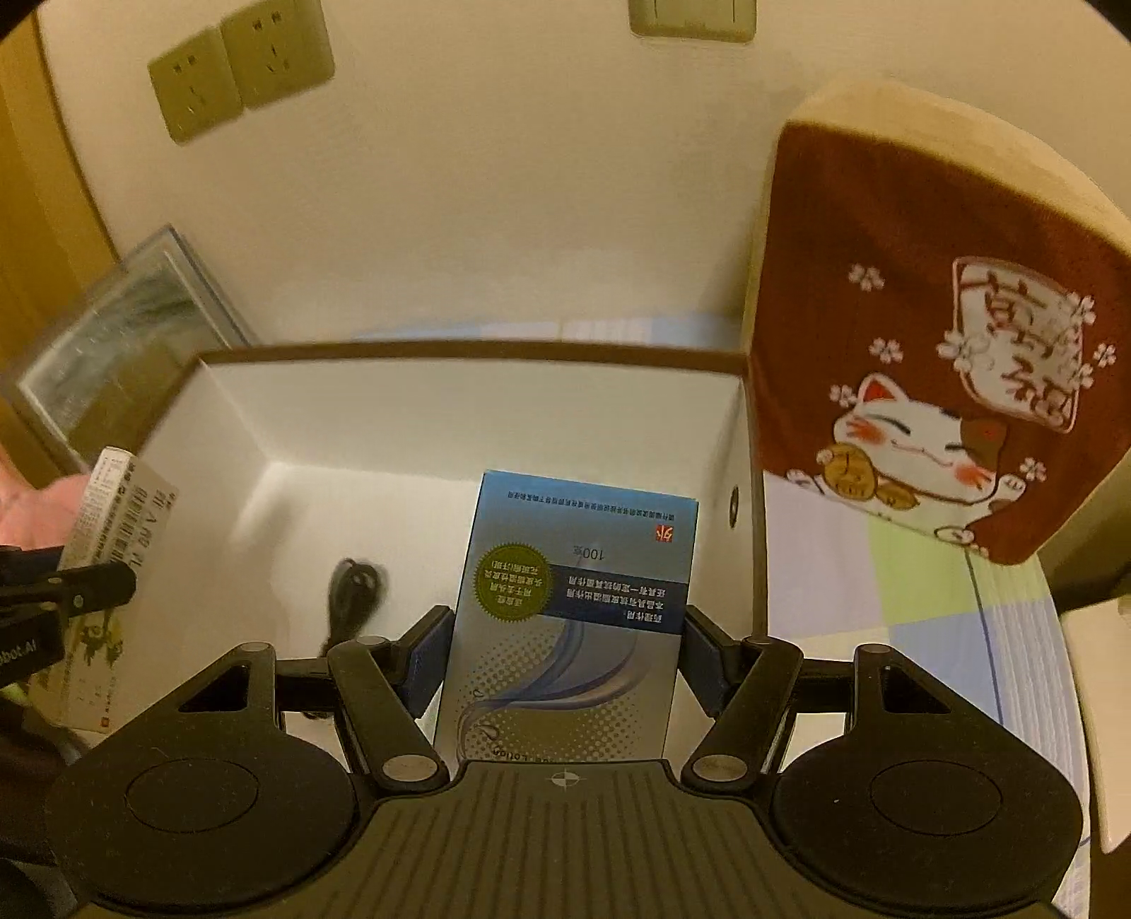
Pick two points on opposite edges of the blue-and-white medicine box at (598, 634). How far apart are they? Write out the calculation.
Actual size ≈ 5.5 cm
Endpoints: (456, 613), (677, 647)
Size in the image = sqrt((677 - 456)^2 + (647 - 613)^2) = 224 px
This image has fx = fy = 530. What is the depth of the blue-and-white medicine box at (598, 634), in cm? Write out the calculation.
Distance = focal length * actual size / size in the image = 530 * 5.5 / 224 = 13.0 cm
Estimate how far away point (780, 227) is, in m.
0.204
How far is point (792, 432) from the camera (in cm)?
28.8
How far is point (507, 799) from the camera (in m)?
0.052
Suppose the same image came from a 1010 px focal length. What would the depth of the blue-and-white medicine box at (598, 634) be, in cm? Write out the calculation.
Distance = focal length * actual size / size in the image = 1010 * 5.5 / 224 = 24.8 cm
